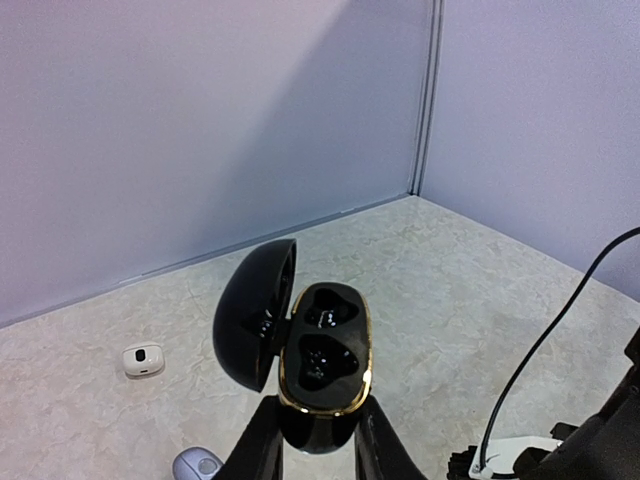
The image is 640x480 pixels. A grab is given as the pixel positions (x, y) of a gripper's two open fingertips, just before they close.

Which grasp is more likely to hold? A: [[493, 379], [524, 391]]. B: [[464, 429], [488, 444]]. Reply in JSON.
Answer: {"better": "A", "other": "off_balance"}

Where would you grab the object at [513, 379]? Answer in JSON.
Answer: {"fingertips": [[493, 390], [511, 401]]}

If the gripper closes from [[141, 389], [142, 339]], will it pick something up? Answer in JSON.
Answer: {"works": true}

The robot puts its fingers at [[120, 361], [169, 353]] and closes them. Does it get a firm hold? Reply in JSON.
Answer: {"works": true}

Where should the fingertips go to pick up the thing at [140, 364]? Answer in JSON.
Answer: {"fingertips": [[114, 365], [177, 359]]}

